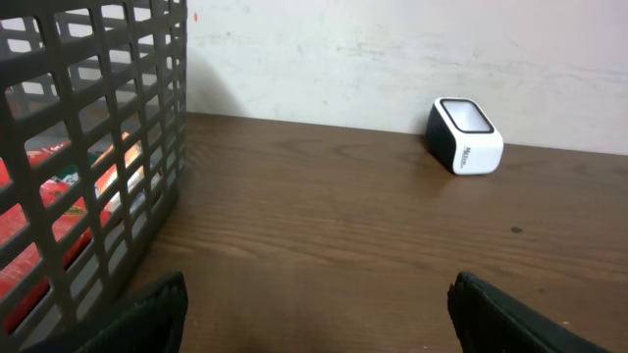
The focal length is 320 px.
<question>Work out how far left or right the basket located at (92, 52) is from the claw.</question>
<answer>left by 126 millimeters</answer>
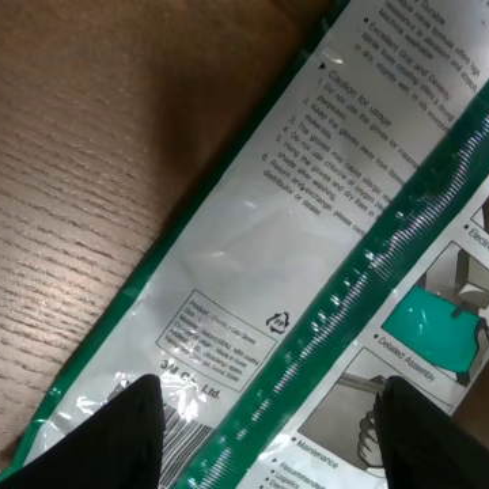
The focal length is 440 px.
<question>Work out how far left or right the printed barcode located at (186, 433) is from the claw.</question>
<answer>left by 28 millimeters</answer>
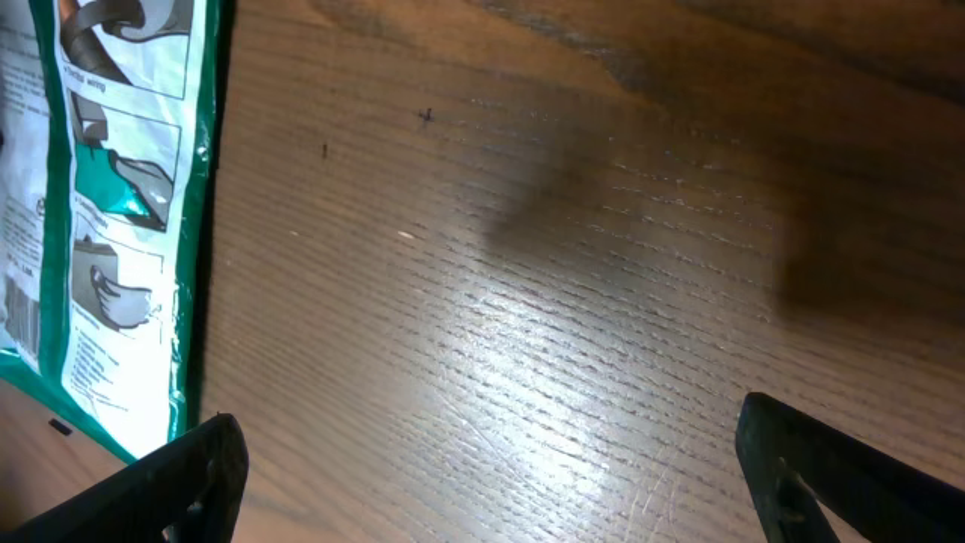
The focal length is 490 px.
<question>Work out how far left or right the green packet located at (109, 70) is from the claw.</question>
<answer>left by 122 millimeters</answer>
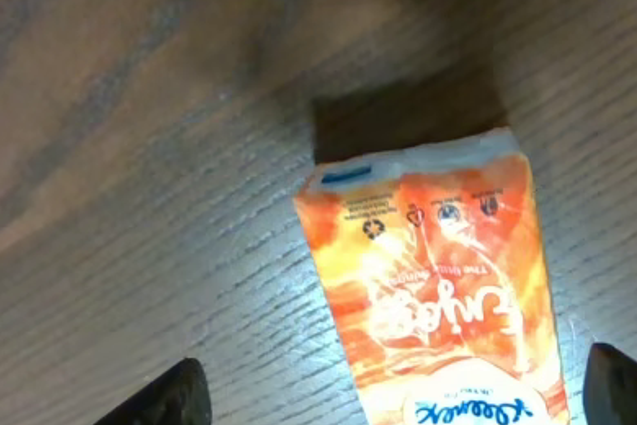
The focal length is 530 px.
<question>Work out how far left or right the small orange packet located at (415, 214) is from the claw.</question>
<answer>right by 6 millimeters</answer>
